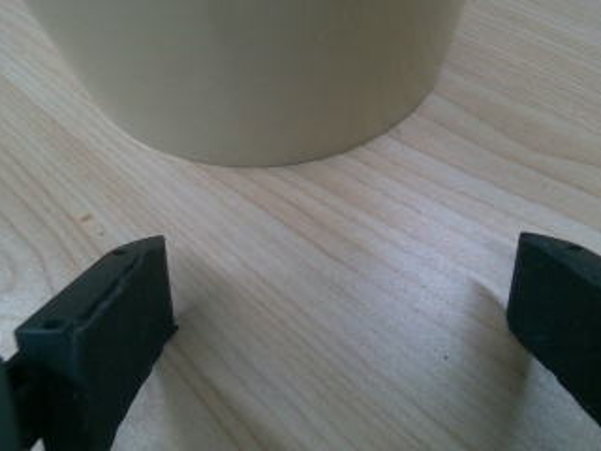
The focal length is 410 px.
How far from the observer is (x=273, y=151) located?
11.5cm

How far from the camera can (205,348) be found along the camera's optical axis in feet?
0.316

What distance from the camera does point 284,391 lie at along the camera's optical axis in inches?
3.60

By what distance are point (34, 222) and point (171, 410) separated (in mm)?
66

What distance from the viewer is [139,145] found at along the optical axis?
0.413 feet

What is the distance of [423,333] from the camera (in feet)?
0.320

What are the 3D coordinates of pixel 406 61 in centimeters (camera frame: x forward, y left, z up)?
(10.7, -2.8, 4.3)

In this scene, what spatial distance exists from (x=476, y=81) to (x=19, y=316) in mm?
152

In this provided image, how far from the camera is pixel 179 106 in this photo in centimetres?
10.2

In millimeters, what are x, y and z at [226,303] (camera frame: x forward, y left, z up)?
(102, 18, -19)

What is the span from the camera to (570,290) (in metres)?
0.070

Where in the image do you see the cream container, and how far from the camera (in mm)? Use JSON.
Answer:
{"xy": [256, 76], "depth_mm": 92}

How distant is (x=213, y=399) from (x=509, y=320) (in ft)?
0.235

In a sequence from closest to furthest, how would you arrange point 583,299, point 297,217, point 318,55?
point 583,299 < point 318,55 < point 297,217

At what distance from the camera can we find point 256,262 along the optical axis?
10.7 cm

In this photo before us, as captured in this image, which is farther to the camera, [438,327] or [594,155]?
[594,155]

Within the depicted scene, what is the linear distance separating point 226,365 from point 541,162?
10.7 cm

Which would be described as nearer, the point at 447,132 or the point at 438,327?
the point at 438,327
